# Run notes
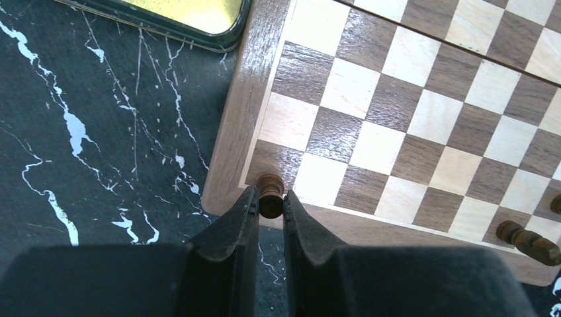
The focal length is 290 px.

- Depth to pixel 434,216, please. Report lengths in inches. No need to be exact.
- Seen from the camera, pixel 434,216 lies at a depth of 8 inches.
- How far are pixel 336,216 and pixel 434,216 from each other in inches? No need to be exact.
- Measured point to point, pixel 336,216 and pixel 434,216 are 3 inches apart.
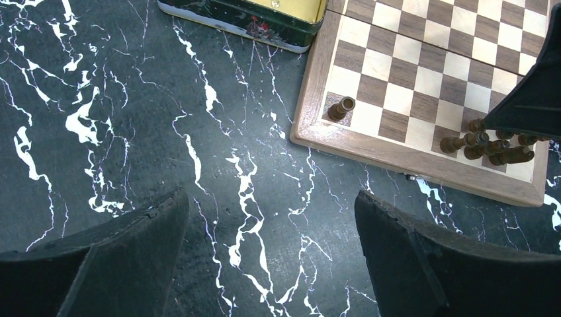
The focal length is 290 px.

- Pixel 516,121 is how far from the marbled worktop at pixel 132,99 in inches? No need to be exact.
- The direct distance between the marbled worktop at pixel 132,99 and pixel 516,121 works out to 14 inches.
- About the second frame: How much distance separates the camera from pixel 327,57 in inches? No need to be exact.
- Pixel 327,57 is at a depth of 12 inches.
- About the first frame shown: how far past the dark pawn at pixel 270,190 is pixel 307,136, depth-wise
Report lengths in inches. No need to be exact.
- Along the optical axis, pixel 307,136 is offset behind the dark pawn at pixel 270,190 by 1 inch.
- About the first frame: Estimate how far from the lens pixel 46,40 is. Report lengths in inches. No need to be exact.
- Pixel 46,40 sits 7 inches from the camera.
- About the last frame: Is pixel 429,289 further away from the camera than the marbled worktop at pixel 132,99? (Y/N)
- N
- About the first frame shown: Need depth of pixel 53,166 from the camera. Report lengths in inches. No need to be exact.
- The photo places pixel 53,166 at a depth of 7 inches.
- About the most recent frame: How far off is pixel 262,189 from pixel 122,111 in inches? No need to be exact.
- Pixel 262,189 lies at a distance from pixel 122,111 of about 6 inches.
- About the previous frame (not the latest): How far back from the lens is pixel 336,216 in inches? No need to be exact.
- The range from the camera to pixel 336,216 is 8 inches.
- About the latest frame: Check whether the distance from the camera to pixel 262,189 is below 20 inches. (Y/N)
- Y
